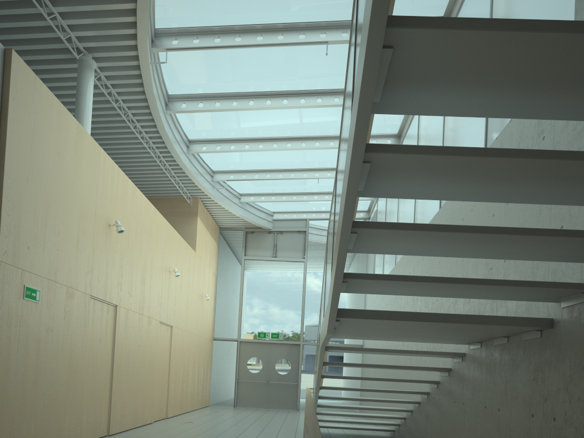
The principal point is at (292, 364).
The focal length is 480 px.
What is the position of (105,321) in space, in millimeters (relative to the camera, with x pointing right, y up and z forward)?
(-2778, 626, 7208)

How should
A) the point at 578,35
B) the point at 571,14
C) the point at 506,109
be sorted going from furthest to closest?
the point at 571,14
the point at 506,109
the point at 578,35

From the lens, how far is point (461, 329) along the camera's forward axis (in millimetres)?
3765

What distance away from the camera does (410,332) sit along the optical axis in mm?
4135

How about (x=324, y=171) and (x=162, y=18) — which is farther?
(x=324, y=171)

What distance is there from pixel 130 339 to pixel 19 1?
4.60m

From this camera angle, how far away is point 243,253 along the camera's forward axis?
1536 cm

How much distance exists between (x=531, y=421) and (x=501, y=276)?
142cm

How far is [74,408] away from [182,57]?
5535 mm

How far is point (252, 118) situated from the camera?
9.38 meters

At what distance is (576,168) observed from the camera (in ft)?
6.54

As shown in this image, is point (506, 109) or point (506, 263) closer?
point (506, 109)

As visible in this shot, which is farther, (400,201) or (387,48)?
(400,201)

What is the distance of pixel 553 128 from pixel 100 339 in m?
6.05

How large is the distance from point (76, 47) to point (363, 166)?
20.7 ft

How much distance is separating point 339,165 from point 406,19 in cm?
181

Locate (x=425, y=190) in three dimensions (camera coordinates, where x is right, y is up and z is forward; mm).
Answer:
(634, 824, 2305)

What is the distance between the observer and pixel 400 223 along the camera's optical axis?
2423mm

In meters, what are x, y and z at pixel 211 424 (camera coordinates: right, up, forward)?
(-1.65, -1.24, 9.93)

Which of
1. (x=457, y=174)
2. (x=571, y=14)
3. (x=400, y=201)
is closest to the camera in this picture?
(x=457, y=174)

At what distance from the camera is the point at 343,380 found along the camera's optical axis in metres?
15.2

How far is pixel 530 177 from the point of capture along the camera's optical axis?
2102 mm

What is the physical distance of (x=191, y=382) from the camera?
41.5 feet
